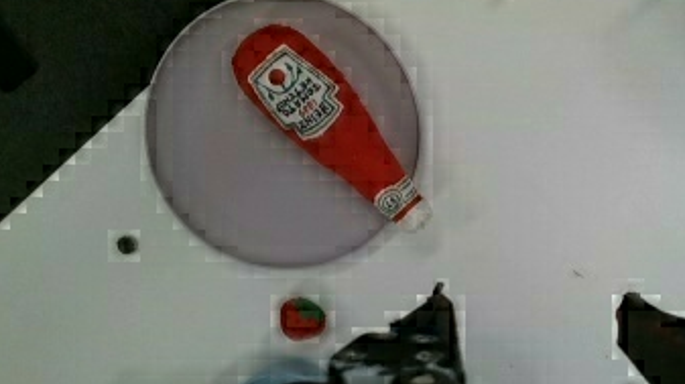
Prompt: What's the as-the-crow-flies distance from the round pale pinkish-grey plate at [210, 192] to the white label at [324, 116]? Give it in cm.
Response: 14.1 cm.

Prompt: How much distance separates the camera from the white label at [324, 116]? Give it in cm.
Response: 52.8 cm.

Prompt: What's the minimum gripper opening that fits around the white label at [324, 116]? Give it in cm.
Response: 5.1 cm.

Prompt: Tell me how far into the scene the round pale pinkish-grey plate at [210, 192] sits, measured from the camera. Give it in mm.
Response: 584 mm.

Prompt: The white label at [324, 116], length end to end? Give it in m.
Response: 0.076 m.

